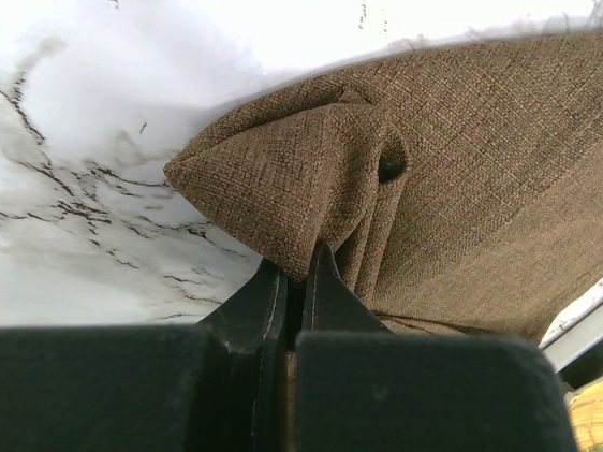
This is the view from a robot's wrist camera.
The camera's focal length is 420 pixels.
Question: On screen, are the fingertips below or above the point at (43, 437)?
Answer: above

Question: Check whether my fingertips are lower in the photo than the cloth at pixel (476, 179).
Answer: yep

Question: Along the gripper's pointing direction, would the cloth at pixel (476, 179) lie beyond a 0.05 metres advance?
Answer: nope

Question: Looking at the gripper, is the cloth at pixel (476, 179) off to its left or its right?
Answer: right

